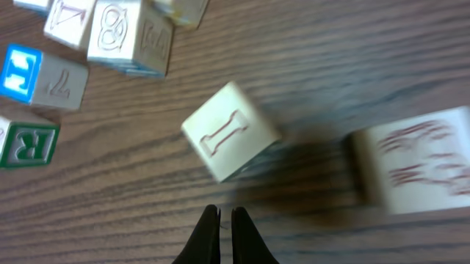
(1) Quick check: width of the cream cube seen at (231, 130)?
Solution: About 1.2 inches.
(2) Say the depth of the blurred pale cube seen at (415, 169).
Solution: About 3.0 inches.
